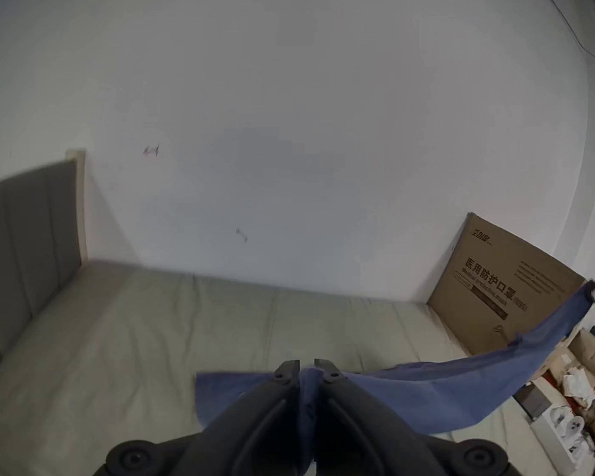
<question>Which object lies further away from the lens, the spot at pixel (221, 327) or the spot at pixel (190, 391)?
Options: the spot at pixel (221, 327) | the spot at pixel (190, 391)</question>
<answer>the spot at pixel (221, 327)</answer>
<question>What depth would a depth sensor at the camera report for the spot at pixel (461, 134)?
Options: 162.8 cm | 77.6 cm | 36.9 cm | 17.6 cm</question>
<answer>77.6 cm</answer>
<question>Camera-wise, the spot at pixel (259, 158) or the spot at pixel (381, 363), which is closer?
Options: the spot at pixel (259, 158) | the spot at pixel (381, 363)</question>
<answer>the spot at pixel (381, 363)</answer>
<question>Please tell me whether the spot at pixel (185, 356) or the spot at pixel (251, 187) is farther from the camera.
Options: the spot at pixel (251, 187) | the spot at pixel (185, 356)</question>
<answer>the spot at pixel (251, 187)</answer>
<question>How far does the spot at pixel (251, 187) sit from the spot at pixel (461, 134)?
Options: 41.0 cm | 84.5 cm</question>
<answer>84.5 cm</answer>
